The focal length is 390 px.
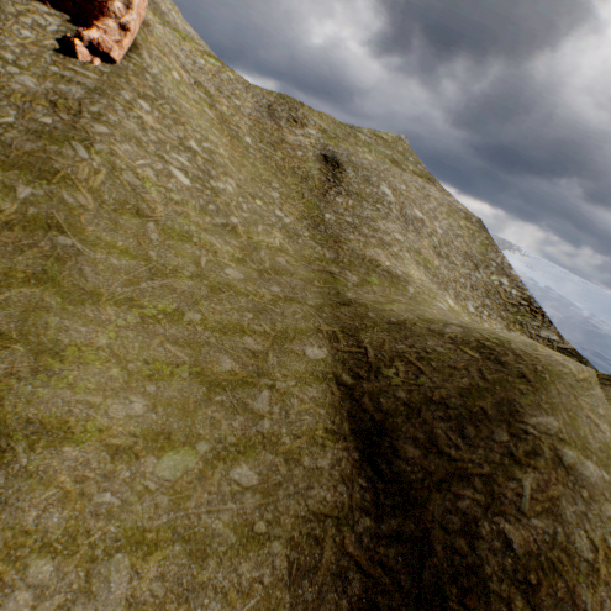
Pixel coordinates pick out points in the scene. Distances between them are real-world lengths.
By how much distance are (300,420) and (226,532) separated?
16.3ft

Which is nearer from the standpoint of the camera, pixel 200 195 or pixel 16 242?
pixel 16 242

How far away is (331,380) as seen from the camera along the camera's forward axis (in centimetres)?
1853

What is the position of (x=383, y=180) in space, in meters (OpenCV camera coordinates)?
(8.65, -13.76, 43.24)

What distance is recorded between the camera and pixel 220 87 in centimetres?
4438

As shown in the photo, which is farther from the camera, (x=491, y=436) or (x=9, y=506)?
(x=491, y=436)

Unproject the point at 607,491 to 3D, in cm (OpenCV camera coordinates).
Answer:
(1196, 735, 1525)

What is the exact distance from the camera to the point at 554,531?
44.6 ft

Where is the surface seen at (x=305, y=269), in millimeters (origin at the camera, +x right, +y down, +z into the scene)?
(48, -2475, 27203)

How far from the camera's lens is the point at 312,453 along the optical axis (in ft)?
51.1

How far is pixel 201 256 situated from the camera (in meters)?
22.5

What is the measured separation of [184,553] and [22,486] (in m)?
5.07

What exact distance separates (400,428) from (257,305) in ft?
32.9

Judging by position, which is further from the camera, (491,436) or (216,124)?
(216,124)

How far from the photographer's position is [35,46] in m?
25.9

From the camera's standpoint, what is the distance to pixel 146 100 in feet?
92.7

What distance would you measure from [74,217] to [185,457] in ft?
40.7

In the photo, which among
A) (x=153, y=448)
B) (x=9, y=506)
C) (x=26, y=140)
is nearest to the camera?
(x=9, y=506)

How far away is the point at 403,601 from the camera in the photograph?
40.5ft

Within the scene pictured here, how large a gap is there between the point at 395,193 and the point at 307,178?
10.6 metres

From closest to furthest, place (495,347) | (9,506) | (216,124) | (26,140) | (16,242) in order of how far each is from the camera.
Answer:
(9,506) → (16,242) → (495,347) → (26,140) → (216,124)

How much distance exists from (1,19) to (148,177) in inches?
595

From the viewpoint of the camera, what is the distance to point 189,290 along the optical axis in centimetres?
1997
